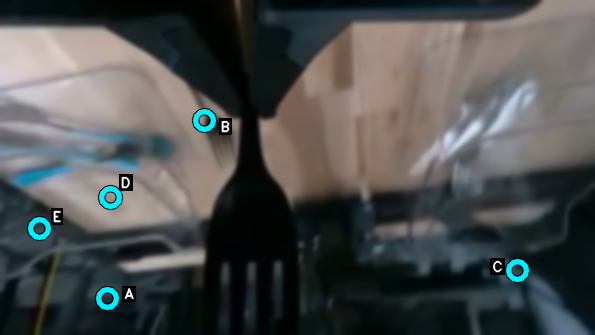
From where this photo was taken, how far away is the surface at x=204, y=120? The surface at x=204, y=120 sits about 14.4 inches away.
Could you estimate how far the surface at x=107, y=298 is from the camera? 109.8 inches or so.
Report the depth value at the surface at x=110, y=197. Its depth is about 18.7 inches.
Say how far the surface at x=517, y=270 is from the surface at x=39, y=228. Approximately 24.2 inches.
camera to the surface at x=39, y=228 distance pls 18.7 inches, roughly.
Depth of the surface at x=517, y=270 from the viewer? I'd estimate 18.5 inches.
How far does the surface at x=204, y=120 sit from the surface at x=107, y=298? I get 116.9 inches.
